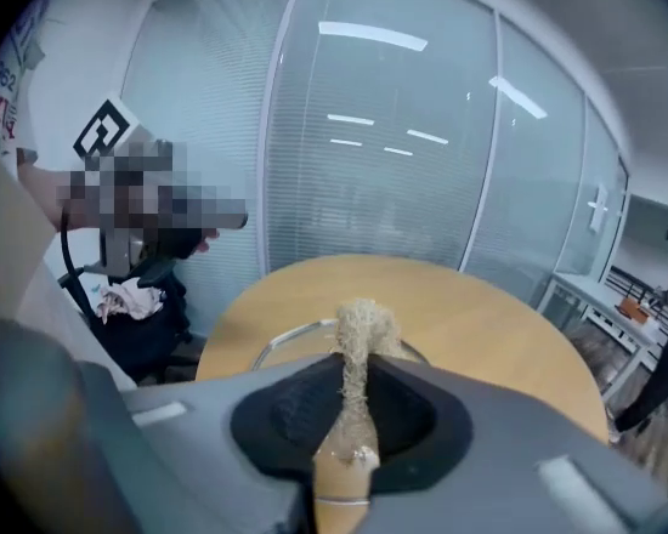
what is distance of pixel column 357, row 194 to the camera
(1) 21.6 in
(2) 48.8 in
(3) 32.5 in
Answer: 3
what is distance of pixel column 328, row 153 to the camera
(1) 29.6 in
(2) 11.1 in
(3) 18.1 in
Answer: 1
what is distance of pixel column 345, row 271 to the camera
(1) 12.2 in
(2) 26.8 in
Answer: 2
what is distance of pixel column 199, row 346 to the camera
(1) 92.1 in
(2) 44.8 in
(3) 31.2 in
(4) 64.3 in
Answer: 2
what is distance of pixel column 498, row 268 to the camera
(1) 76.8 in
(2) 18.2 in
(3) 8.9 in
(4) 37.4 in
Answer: 4
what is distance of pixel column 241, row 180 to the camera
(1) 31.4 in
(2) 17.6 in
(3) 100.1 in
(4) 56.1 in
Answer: 1
